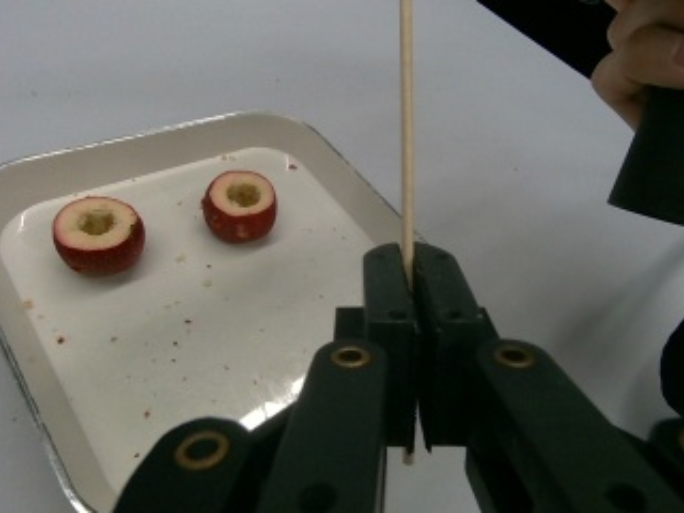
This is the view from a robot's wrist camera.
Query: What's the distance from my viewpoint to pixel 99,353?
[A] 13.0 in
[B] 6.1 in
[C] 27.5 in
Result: B
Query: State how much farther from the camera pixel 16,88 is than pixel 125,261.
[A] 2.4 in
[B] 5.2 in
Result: A
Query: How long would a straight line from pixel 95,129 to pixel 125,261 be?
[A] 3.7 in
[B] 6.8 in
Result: A
